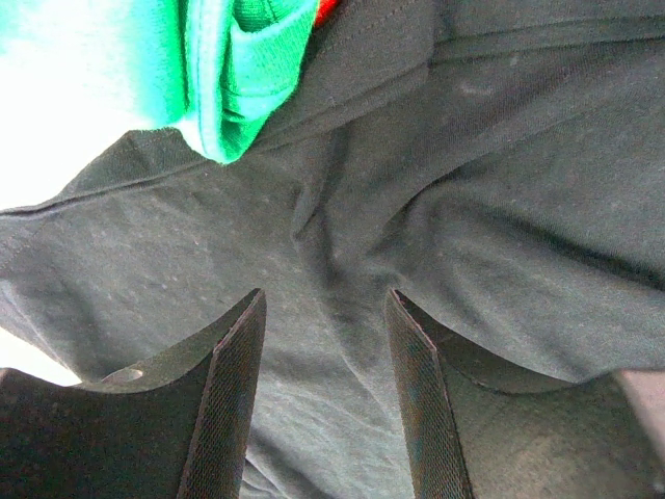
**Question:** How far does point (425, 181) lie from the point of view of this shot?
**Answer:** 141 millimeters

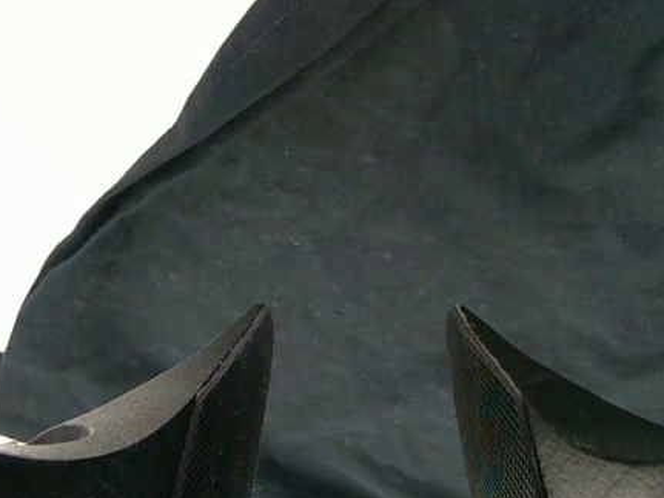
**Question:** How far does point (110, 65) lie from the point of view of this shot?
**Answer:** 187 millimeters

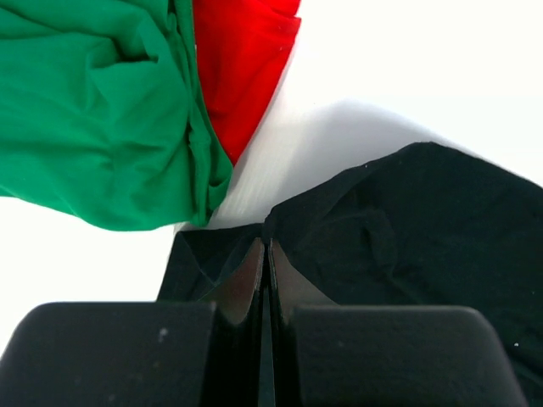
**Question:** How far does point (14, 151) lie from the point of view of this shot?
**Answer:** 235 millimeters

